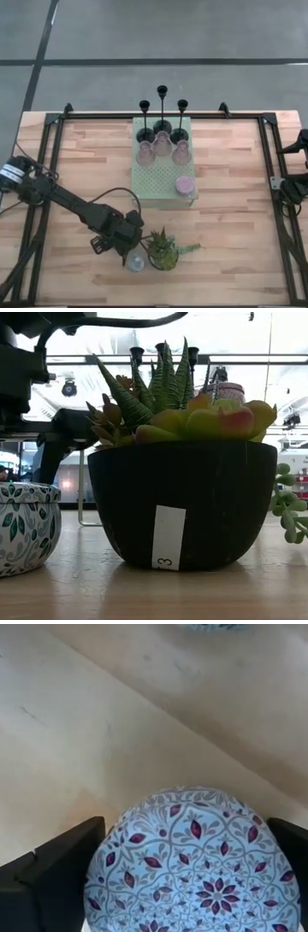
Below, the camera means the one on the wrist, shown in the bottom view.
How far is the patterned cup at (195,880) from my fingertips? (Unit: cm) 3.6
